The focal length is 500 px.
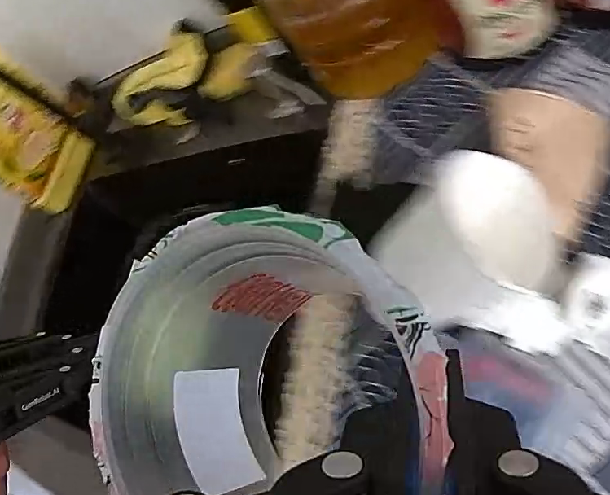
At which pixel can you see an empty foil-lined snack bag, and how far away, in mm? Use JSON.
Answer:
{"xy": [236, 357], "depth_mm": 162}

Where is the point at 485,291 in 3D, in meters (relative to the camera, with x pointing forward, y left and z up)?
(0.211, -0.079, -0.020)

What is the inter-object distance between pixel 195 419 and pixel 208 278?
0.048 m

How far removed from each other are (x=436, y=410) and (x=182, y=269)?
0.245 ft

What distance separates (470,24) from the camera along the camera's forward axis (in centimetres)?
31.9

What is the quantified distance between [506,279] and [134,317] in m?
0.157

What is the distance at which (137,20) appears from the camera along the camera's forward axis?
21.40 inches

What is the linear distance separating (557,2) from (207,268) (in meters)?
0.356

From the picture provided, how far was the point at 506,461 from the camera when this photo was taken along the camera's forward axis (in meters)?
0.073

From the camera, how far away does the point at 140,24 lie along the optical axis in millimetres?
549

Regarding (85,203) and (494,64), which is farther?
(85,203)

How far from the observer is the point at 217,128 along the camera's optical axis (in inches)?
20.34

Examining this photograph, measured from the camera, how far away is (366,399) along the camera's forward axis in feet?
1.023

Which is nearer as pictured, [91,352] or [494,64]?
[91,352]

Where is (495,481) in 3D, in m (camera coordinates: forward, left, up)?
(0.072, -0.030, -0.039)

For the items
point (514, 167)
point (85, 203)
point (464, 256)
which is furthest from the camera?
point (85, 203)

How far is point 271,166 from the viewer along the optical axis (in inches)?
19.74

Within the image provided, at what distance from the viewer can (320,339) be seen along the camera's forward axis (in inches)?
13.59
